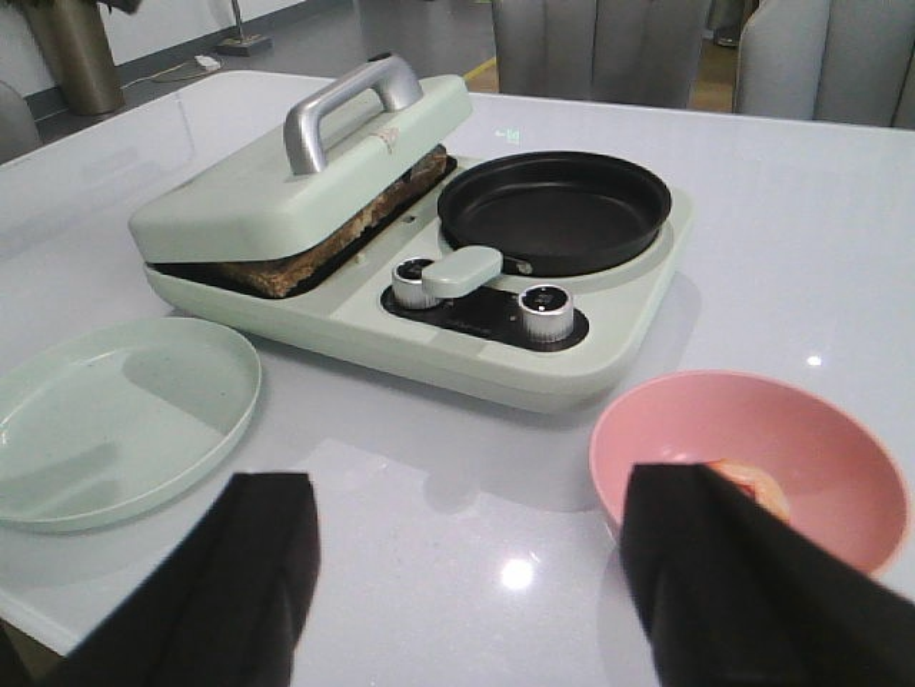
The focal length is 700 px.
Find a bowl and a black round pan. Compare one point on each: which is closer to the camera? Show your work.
Bowl: at (701, 415), depth ≈ 37.0 cm
Black round pan: at (564, 213), depth ≈ 52.9 cm
Compare the depths: 37.0 < 52.9
Closer: bowl
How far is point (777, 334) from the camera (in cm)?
48.7
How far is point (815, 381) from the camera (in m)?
0.446
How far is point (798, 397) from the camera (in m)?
0.356
